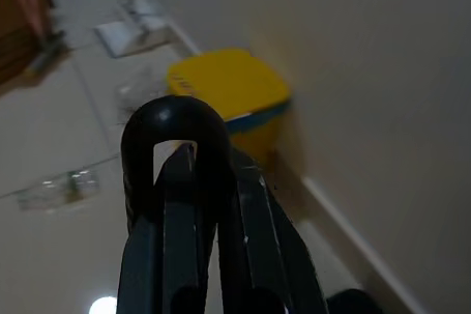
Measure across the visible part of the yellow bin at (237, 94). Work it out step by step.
Actual size ~ 24.3 cm
Endpoints: (192, 57), (279, 129)
Size in pixels = sqrt((279 - 192)**2 + (129 - 57)**2) = 113 px
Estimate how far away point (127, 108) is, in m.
1.104
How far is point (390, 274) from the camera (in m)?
0.732
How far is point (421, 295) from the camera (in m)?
0.678
